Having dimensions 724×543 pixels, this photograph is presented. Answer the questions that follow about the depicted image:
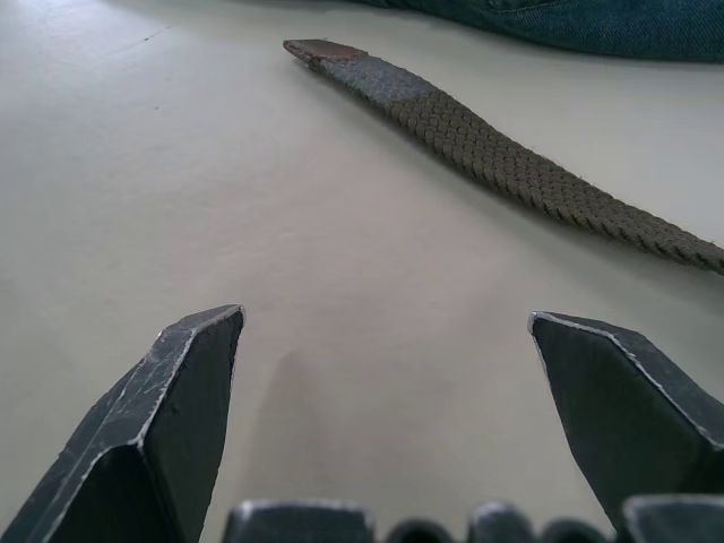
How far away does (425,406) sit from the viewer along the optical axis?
0.355 ft

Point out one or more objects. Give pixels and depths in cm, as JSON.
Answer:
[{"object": "belt", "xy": [509, 170], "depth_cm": 16.4}]

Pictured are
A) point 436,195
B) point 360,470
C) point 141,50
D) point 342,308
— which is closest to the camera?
point 360,470

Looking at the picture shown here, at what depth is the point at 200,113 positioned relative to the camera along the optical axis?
0.190 m

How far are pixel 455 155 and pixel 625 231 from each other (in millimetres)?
64

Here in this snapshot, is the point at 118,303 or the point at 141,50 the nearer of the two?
the point at 118,303

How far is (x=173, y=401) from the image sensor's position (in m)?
0.065

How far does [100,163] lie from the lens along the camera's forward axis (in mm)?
173

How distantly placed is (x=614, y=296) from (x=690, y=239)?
3.2cm

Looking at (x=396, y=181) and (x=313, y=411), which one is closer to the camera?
(x=313, y=411)

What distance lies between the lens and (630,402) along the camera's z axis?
0.225ft

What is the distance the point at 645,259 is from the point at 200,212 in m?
0.149

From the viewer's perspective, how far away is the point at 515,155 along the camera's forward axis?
170 mm

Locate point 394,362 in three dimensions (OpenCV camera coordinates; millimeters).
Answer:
(8, 24, 117)

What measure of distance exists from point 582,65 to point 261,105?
15.7 centimetres

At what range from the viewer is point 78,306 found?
0.131 meters

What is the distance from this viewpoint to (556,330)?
9.3cm

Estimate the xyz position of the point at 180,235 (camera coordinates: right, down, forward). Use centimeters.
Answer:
(-6.1, -1.1, 14.9)
